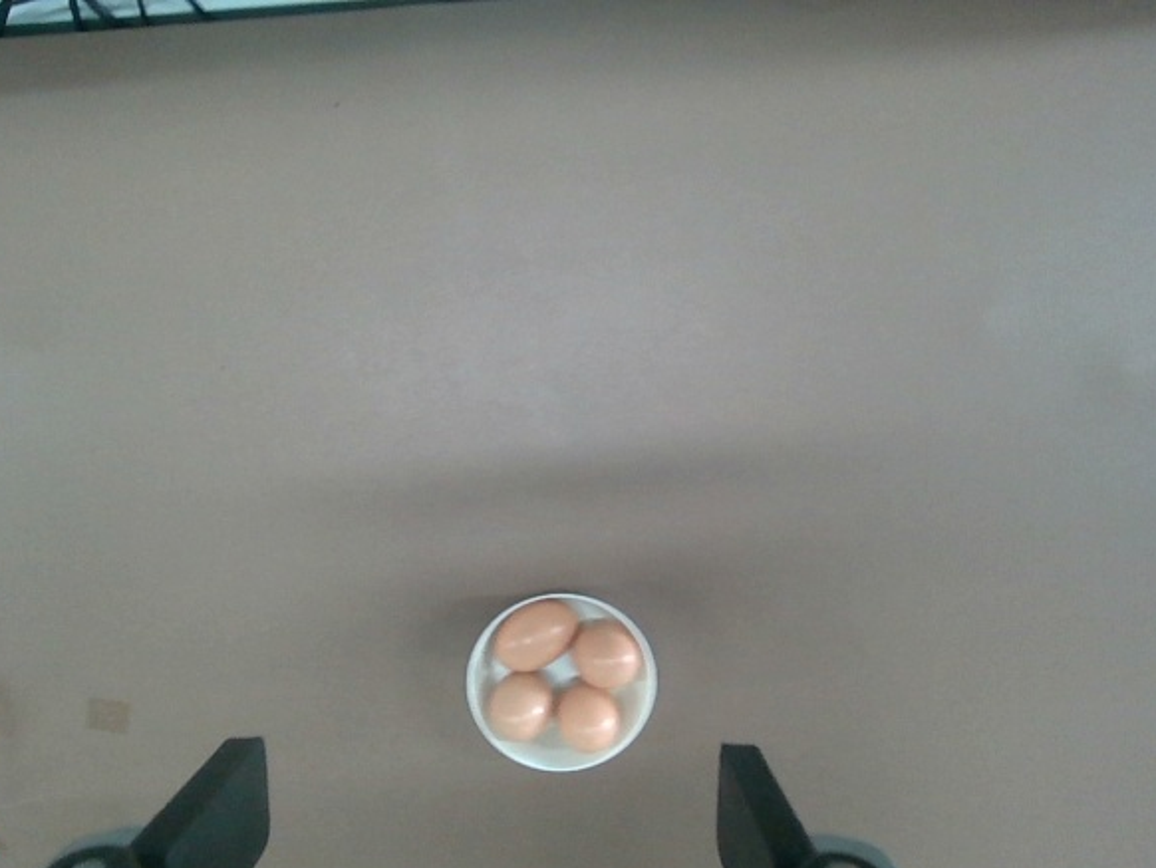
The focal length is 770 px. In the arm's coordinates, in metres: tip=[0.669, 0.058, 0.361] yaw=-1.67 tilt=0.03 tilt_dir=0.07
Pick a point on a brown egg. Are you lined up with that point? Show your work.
Brown egg: pixel (539, 630)
Going straight down, the gripper lands at: (533, 523)
Gap right in the image: about 0.003 m
Gap up in the image: about -0.064 m
Image right, in the arm's axes = (cos(yaw), sin(yaw)) = (cos(-1.67), sin(-1.67)) = (-0.099, -0.995)
Image up, in the arm's axes = (-sin(yaw), cos(yaw)) = (0.995, -0.099)
Move = gap right * image right + gap up * image up = 0.003 * (-0.099, -0.995) + (-0.064) * (0.995, -0.099) = (-0.064, 0.003) m
New position = tip + move = (0.669, 0.058) + (-0.064, 0.003) = (0.605, 0.061) m
Length of the move = sqrt((-0.064)^2 + 0.003^2) = 0.064 m
Lined up (within 0.02 m)? 0.064 >= 0.02, so no
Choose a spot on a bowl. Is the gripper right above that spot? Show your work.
Bowl: pixel (543, 753)
Going straight down, the gripper lands at: (533, 523)
Gap right in the image: about 0.005 m
Gap up in the image: about -0.147 m
Image right, in the arm's axes = (cos(yaw), sin(yaw)) = (cos(-1.67), sin(-1.67)) = (-0.099, -0.995)
Image up, in the arm's axes = (-sin(yaw), cos(yaw)) = (0.995, -0.099)
Move = gap right * image right + gap up * image up = 0.005 * (-0.099, -0.995) + (-0.147) * (0.995, -0.099) = (-0.147, 0.010) m
New position = tip + move = (0.669, 0.058) + (-0.147, 0.010) = (0.522, 0.068) m
Length of the move = sqrt((-0.147)^2 + 0.010^2) = 0.147 m
Lined up (within 0.02 m)? 0.147 >= 0.02, so no
